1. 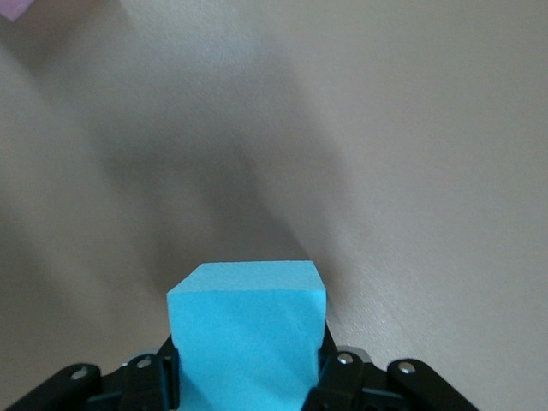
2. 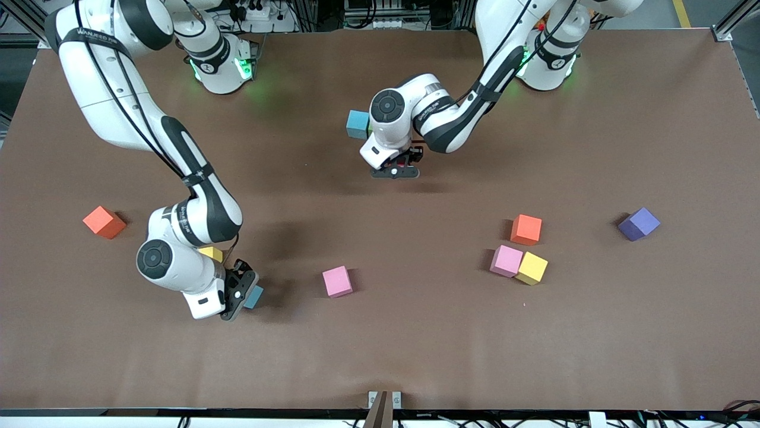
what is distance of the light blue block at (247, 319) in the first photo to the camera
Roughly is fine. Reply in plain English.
0.12 meters.
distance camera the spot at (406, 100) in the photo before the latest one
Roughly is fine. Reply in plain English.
Around 0.18 meters.
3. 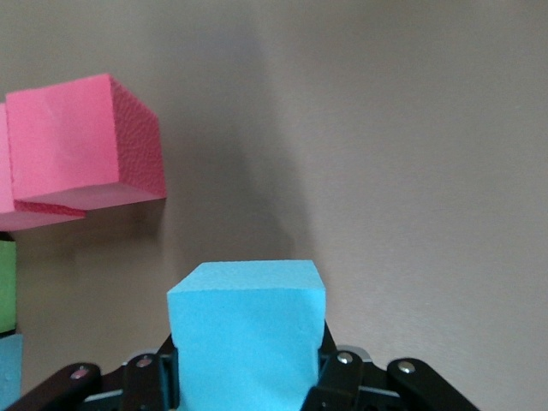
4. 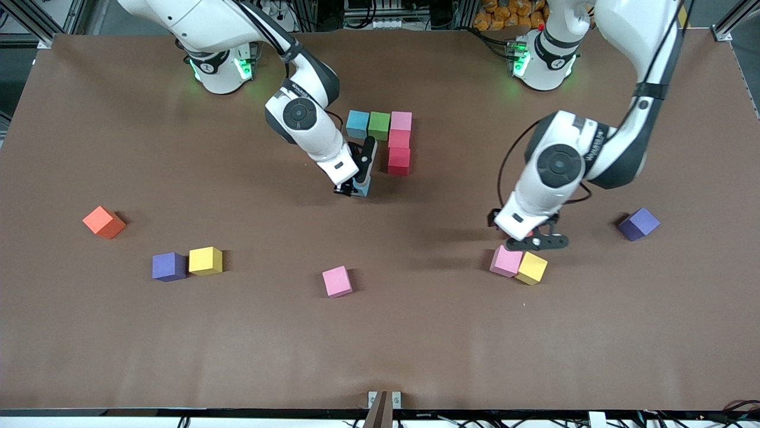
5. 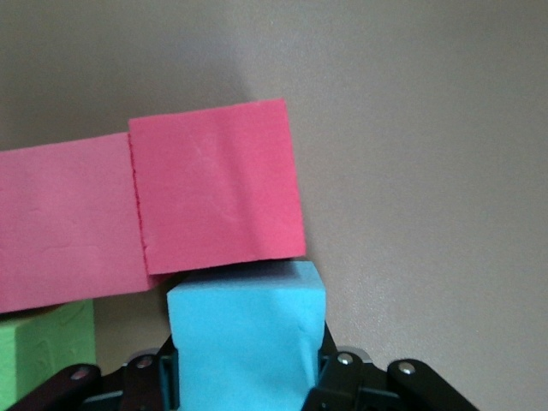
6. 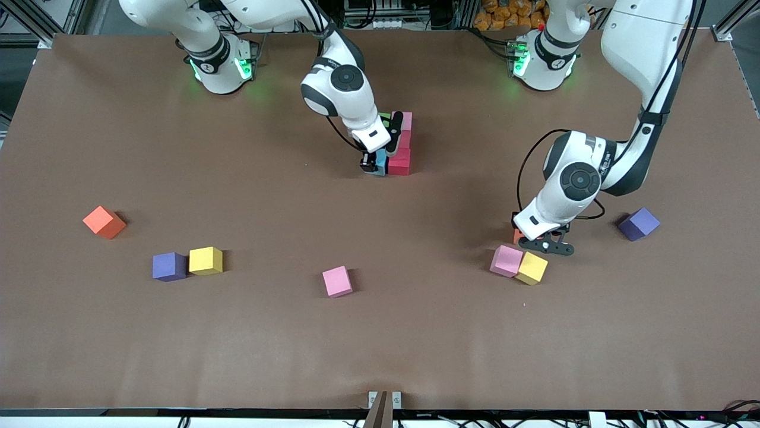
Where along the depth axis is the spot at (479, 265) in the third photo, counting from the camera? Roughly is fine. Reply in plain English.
Estimated at 0.20 meters.
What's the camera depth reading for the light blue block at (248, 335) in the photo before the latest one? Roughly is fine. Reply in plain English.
Roughly 0.12 meters.
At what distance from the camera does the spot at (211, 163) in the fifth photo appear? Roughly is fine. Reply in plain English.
I'd estimate 0.12 meters.
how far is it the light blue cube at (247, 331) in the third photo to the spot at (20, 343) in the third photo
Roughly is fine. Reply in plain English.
Roughly 0.20 meters.
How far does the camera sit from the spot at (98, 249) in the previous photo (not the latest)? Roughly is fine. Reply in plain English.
Looks like 0.12 meters.
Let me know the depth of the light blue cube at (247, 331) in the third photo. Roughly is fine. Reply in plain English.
Around 0.12 meters.
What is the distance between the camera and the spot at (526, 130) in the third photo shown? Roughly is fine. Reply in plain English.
The camera is 0.21 meters from the spot at (526, 130) in the third photo shown.
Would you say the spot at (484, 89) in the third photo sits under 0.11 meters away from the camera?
no
